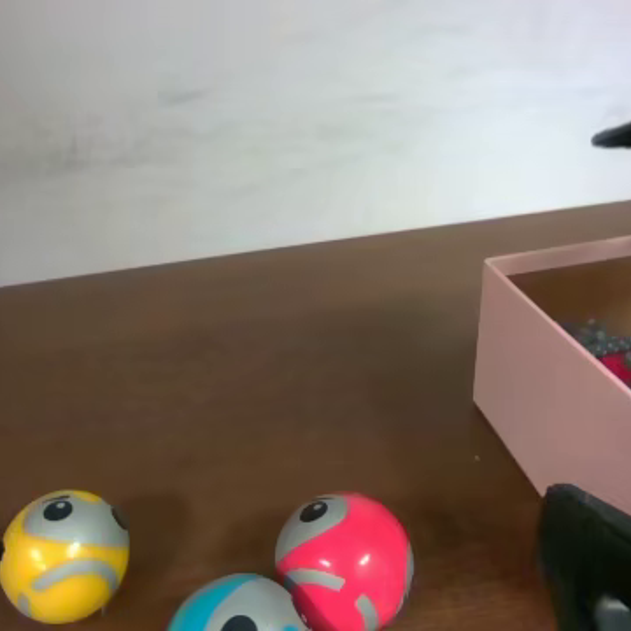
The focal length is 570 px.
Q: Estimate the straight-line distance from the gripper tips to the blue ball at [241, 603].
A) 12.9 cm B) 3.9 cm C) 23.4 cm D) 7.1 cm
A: A) 12.9 cm
